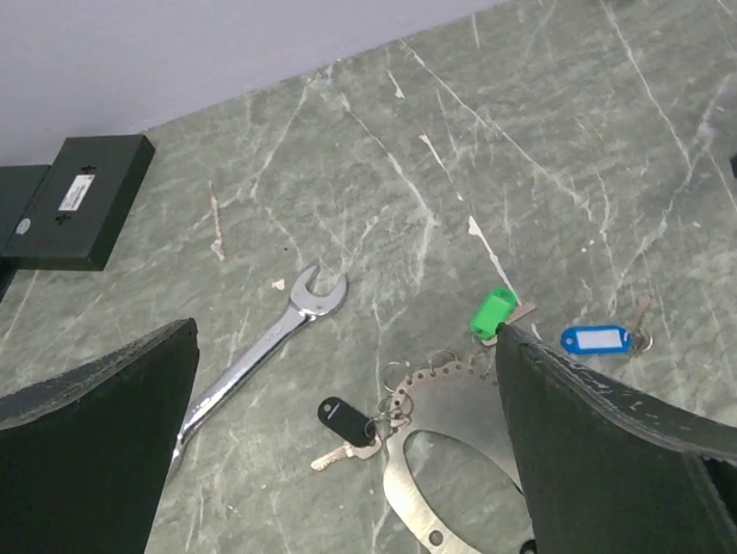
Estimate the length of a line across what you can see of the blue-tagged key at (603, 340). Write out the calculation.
Real span ≈ 5.0 cm
Opposite edges: (561, 340), (632, 340)
Span in pixels = 632 - 561 = 71 px
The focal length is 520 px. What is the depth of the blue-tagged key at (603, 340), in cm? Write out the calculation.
Distance from the camera = focal length * real span / span in pixels = 520 * 5.0 / 71 = 36.6 cm
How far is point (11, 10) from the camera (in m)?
0.472
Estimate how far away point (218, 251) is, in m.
0.486
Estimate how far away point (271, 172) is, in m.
0.528
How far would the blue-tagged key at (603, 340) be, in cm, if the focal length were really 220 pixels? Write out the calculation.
Distance from the camera = focal length * real span / span in pixels = 220 * 5.0 / 71 = 15.5 cm
